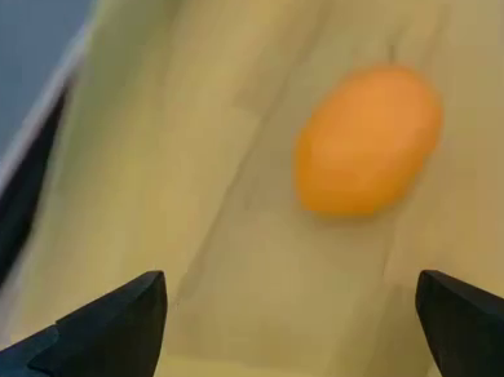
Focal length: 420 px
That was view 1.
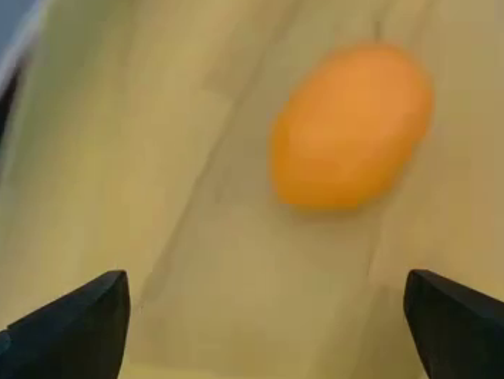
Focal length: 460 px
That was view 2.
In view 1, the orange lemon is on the right.
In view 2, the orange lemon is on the right.
